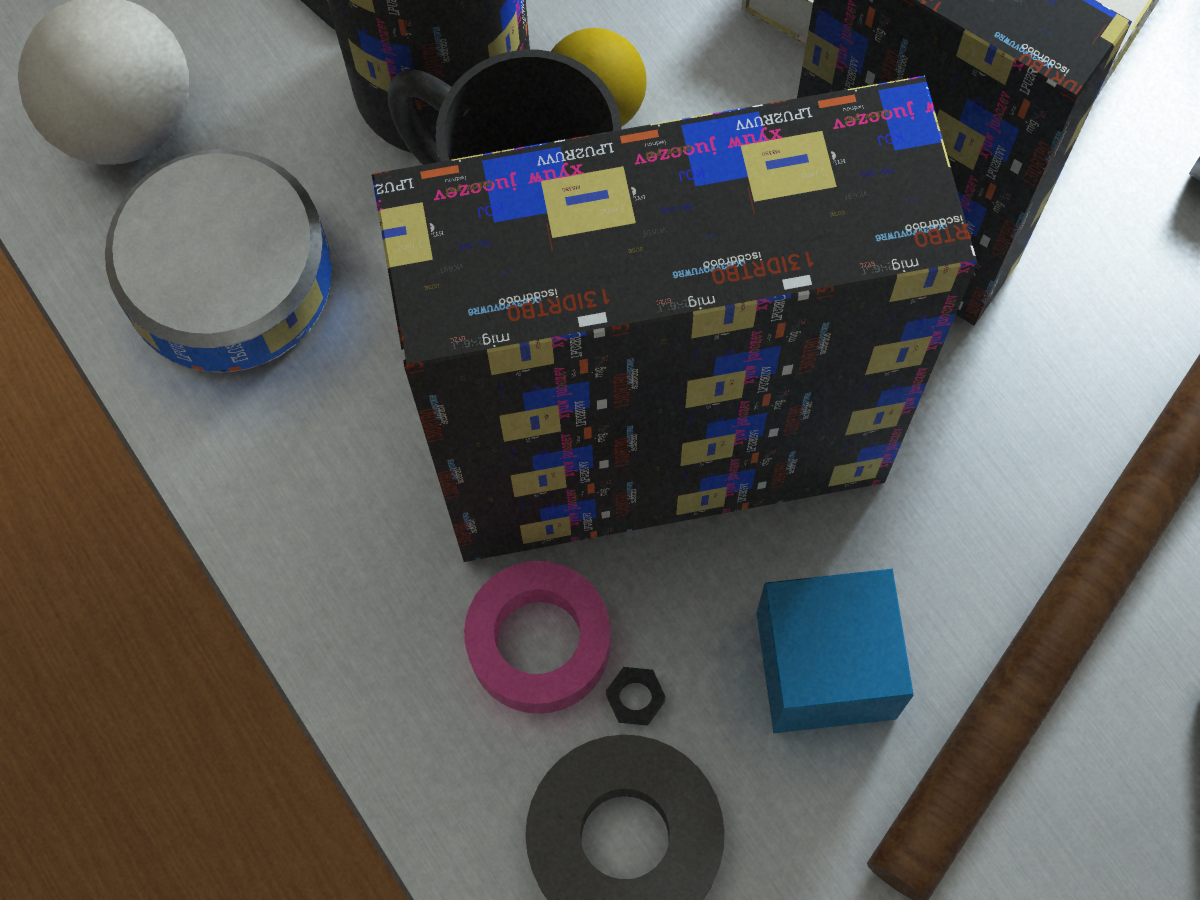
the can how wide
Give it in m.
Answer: 0.083 meters
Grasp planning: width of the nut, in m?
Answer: 0.022 meters
